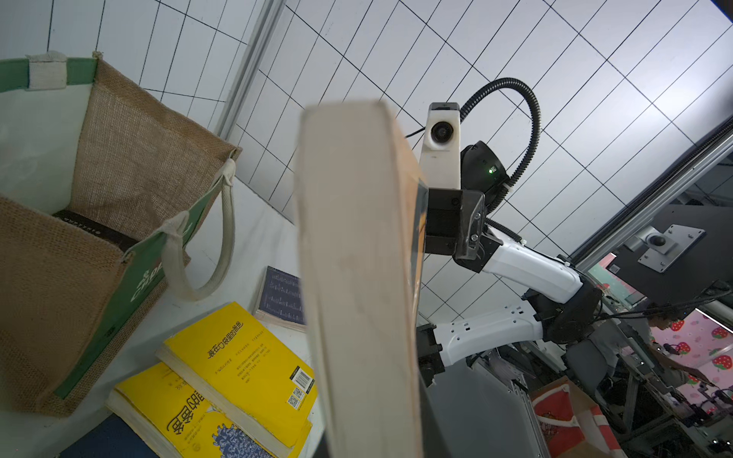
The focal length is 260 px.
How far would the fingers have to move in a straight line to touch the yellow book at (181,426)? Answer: 324 mm.
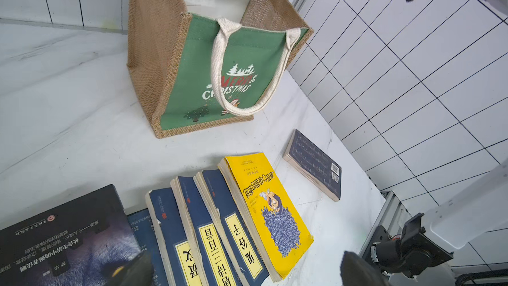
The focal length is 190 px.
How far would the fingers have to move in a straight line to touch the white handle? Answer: 228 mm.
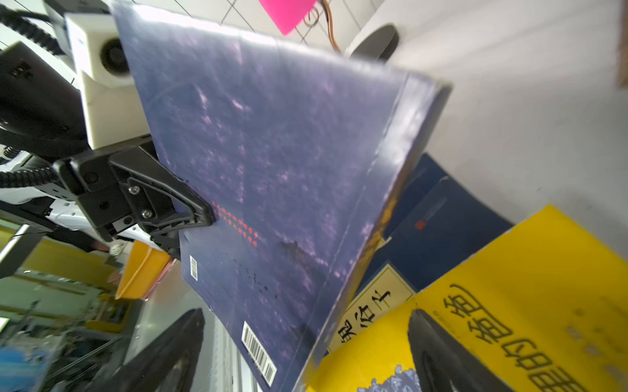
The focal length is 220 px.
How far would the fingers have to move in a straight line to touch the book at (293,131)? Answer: 74 mm.
